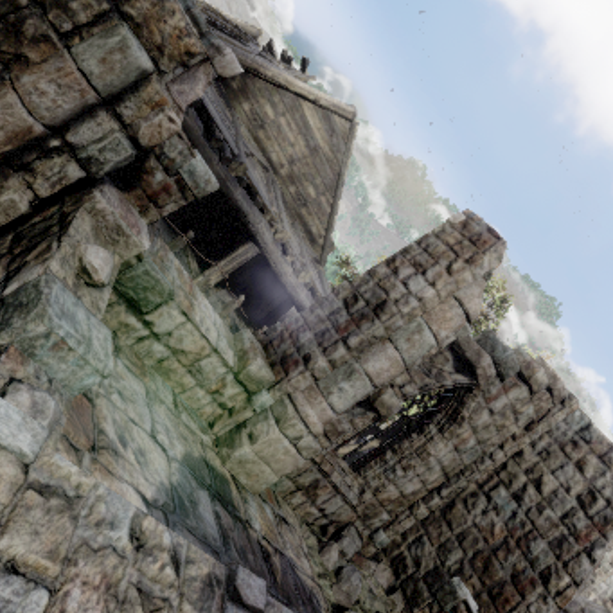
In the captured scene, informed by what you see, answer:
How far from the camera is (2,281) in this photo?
16.3 feet

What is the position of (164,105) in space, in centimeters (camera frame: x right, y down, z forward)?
(-127, -186, 522)

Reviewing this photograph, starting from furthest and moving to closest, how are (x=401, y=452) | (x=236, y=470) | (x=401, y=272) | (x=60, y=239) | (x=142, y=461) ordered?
(x=401, y=452) → (x=401, y=272) → (x=236, y=470) → (x=142, y=461) → (x=60, y=239)

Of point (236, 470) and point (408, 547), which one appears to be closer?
point (236, 470)

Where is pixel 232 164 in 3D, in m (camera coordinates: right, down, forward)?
(-1.64, -3.34, 13.21)

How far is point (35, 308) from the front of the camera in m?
4.33

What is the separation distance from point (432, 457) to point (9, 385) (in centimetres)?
944

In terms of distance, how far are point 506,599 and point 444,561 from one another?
4.37 feet

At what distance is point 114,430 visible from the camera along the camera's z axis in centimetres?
618

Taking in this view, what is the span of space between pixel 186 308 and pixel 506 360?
6.24 metres

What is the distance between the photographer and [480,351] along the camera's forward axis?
35.7 ft

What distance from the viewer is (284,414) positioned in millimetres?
8832

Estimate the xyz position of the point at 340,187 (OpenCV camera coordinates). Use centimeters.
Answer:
(113, -378, 1762)

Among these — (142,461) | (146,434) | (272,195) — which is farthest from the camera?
(272,195)

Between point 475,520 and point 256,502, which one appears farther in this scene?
point 475,520

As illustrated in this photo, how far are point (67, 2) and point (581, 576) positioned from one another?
11.7 metres

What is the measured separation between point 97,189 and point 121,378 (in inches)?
97.4

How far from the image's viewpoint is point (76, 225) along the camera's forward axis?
5.31 m

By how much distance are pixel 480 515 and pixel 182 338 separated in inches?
301

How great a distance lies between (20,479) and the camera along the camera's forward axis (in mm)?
2814

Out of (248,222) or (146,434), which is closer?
(146,434)

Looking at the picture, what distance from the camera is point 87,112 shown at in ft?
16.6

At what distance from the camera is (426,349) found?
9.14 meters
